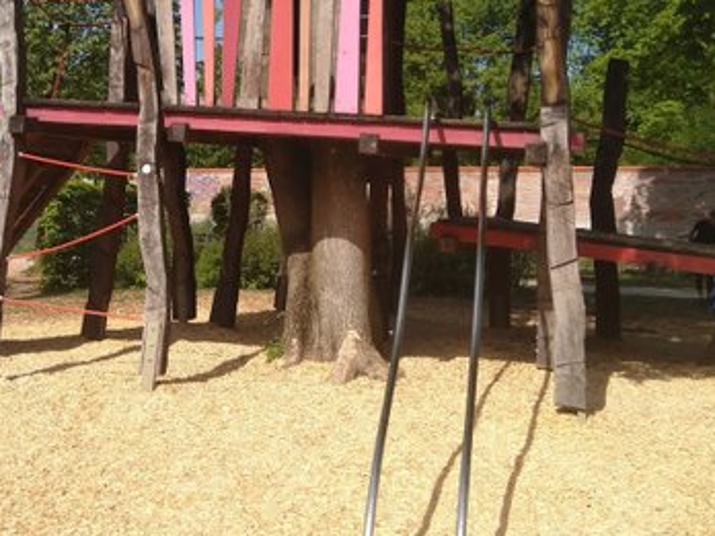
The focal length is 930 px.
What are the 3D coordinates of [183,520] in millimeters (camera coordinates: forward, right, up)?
(5089, -956, -1391)

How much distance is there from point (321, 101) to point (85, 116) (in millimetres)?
2028

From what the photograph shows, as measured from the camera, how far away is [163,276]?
24.5 feet

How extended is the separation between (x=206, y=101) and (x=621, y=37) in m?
32.0

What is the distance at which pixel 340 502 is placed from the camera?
5.33 metres

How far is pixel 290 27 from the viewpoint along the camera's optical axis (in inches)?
294

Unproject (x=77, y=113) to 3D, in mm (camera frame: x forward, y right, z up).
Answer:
(7709, -2372, 1306)

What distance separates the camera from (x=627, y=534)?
515 centimetres

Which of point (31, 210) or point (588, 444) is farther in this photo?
point (31, 210)

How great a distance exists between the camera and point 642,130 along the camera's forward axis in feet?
119

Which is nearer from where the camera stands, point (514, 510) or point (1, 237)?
point (514, 510)

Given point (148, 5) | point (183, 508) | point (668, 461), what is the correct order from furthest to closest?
point (148, 5) > point (668, 461) > point (183, 508)

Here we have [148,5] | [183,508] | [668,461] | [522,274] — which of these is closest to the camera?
[183,508]

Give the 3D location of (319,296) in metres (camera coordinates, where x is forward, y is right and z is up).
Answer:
(8.08, -0.33, -0.25)

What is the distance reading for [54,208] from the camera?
17018 millimetres

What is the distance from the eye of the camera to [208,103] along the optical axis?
7700mm

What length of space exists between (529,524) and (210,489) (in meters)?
1.81

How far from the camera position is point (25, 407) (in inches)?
268

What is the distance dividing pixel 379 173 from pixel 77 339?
3689 mm

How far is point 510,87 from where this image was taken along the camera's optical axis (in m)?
10.8

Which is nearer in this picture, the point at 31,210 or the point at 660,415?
the point at 660,415

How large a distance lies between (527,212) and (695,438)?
64.5 ft

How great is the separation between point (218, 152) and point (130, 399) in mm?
31996
